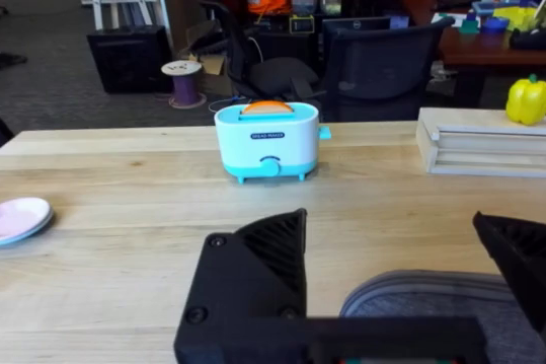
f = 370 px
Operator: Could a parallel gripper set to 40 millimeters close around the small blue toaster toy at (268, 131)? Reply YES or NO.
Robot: NO
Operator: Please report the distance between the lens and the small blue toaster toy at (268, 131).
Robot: In this image, the depth of the small blue toaster toy at (268, 131) is roughly 18.3 inches.
